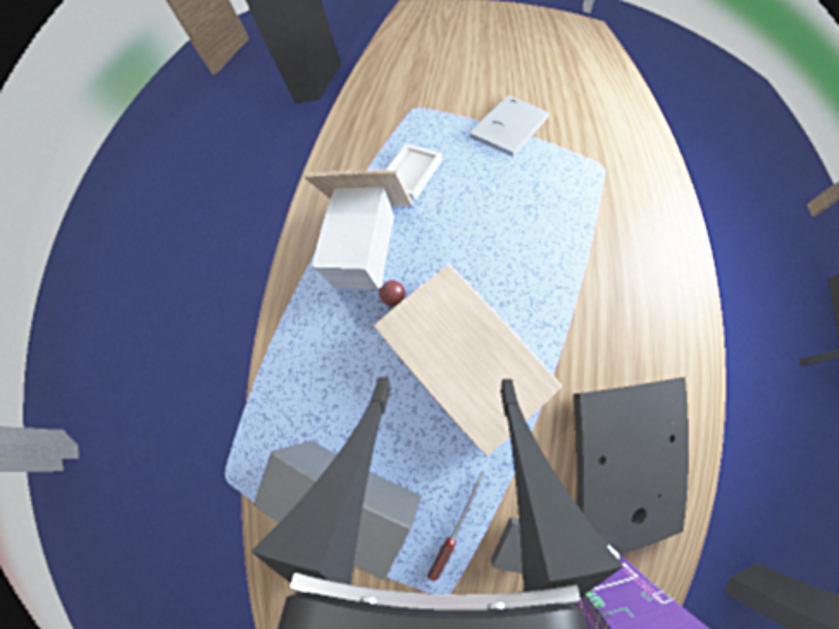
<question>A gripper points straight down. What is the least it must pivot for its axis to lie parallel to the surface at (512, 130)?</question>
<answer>89 deg.</answer>
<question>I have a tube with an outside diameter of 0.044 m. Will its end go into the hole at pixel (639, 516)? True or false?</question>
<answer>False.</answer>
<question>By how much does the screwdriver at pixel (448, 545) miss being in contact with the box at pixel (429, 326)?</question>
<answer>0.019 m.</answer>
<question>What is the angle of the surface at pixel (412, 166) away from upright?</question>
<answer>90 deg.</answer>
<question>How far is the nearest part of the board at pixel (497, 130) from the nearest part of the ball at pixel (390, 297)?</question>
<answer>0.226 m.</answer>
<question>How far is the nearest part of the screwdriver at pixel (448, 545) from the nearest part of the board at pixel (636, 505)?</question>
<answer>0.095 m.</answer>
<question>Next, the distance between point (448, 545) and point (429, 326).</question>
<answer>0.214 m.</answer>
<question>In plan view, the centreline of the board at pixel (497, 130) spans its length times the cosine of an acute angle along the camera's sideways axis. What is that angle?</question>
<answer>55 deg.</answer>
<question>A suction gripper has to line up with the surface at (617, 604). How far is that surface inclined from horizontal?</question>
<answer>90 deg.</answer>
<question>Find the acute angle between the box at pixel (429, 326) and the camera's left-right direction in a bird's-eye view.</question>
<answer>50 deg.</answer>
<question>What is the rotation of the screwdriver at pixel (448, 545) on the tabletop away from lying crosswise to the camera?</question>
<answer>67 deg.</answer>
